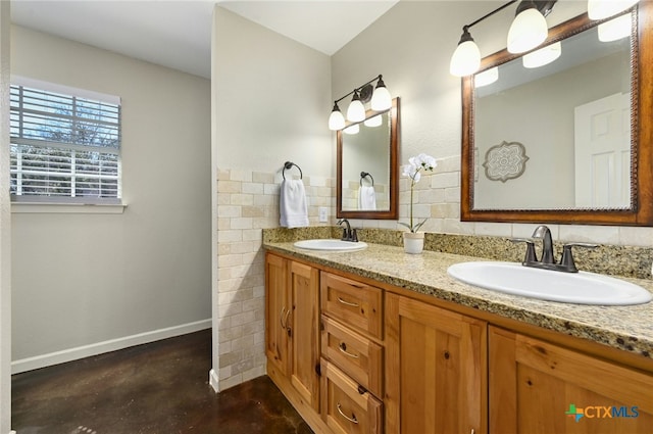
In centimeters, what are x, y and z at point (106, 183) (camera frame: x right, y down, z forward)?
(-185, -28, 214)

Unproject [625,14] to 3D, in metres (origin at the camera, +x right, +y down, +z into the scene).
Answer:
(1.02, -0.69, 0.87)

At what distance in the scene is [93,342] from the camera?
205 centimetres

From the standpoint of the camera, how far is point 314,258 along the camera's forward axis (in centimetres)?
128

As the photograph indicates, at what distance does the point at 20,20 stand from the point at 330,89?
7.28 feet

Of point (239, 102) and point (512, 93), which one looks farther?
point (239, 102)

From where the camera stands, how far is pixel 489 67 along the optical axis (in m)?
1.22

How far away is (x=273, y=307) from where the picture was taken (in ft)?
5.64

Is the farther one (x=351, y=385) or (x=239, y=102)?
(x=239, y=102)

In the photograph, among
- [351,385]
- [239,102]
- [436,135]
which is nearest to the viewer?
[351,385]

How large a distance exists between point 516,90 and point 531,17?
10.3 inches

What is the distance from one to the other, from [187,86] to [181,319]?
2.24m

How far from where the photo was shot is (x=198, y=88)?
2520 mm

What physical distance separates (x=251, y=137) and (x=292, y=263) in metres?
0.95

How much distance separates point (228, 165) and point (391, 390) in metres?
1.53

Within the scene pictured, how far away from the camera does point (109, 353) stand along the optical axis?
2.08 m

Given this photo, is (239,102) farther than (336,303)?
Yes

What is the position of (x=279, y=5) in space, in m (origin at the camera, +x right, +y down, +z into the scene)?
(-0.31, -1.38, 1.66)

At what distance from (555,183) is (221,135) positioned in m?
1.78

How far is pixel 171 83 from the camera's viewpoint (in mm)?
2385

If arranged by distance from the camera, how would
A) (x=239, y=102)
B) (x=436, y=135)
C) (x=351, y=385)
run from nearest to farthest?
1. (x=351, y=385)
2. (x=436, y=135)
3. (x=239, y=102)

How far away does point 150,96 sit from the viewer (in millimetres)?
2289

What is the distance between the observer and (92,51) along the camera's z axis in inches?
81.0
